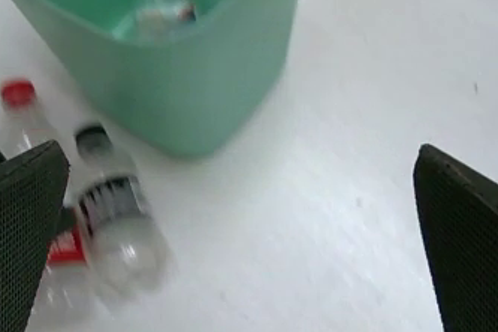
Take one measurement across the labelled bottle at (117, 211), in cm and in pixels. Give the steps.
Real size ≈ 15.7 cm
Edge pixels: (96, 125), (137, 290)
Size in the image = √((137 − 96)² + (290 − 125)²) = 170 px
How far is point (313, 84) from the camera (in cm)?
61.0
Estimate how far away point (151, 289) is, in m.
0.524
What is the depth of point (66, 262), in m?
0.485
